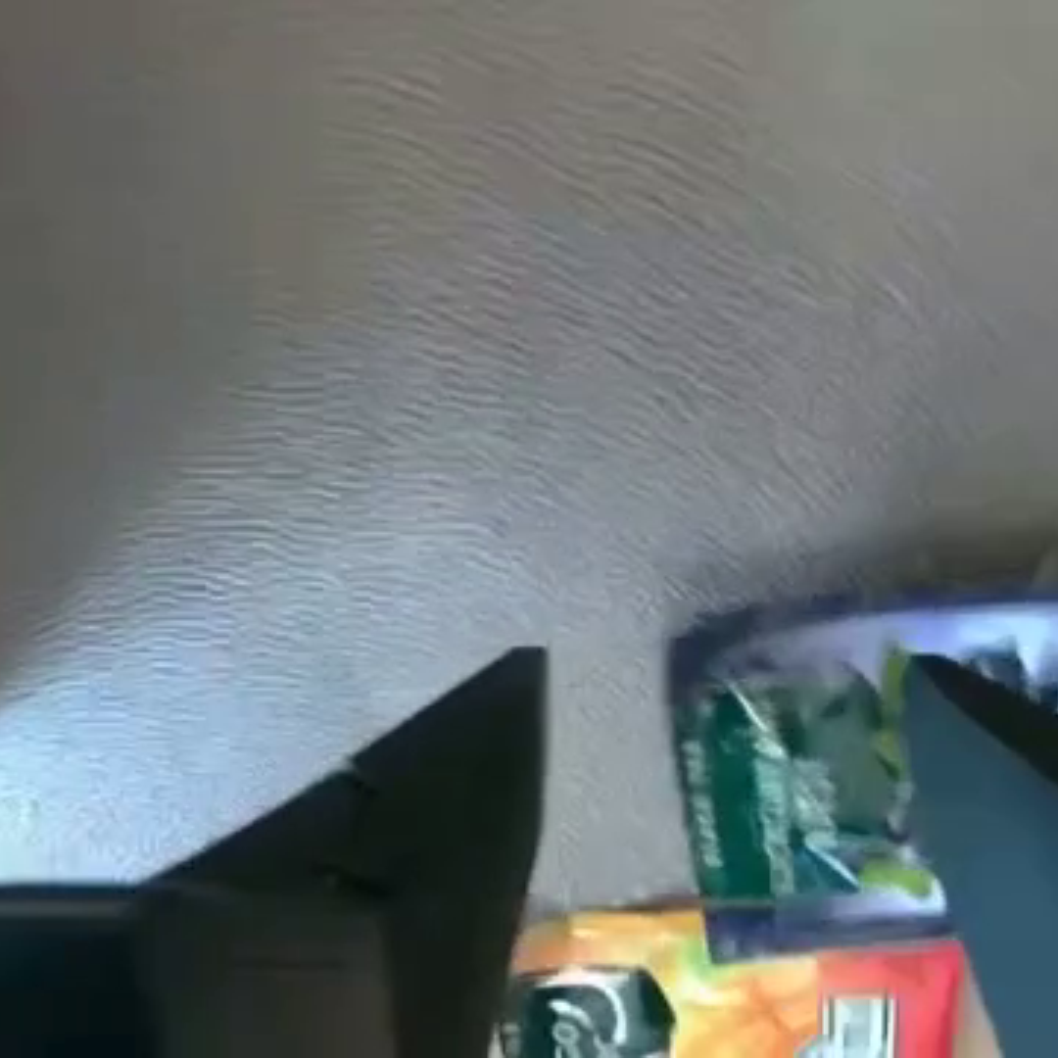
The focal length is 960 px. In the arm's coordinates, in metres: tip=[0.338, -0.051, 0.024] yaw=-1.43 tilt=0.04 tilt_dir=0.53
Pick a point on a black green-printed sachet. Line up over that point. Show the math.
Black green-printed sachet: pixel (871, 771)
Spot straight below the gripper: (739, 654)
Gap right in the image ≈ 0.018 m
Gap up in the image ≈ -0.018 m
Image right, in the arm's axes = (cos(yaw), sin(yaw)) = (cos(-1.43), sin(-1.43)) = (0.140, -0.990)
Image up, in the arm's axes = (-sin(yaw), cos(yaw)) = (0.990, 0.140)
Move = gap right × image right + gap up × image up = 0.018 × (0.140, -0.990) + (-0.018) × (0.990, 0.140) = (-0.015, -0.020) m
Goal = tip + move = (0.338, -0.051) + (-0.015, -0.020) = (0.323, -0.071) m
Distance to move = √((-0.015)² + (-0.020)²) = 0.025 m
Lined up before moving (within 0.02 m)? 0.025 ≥ 0.02, so no
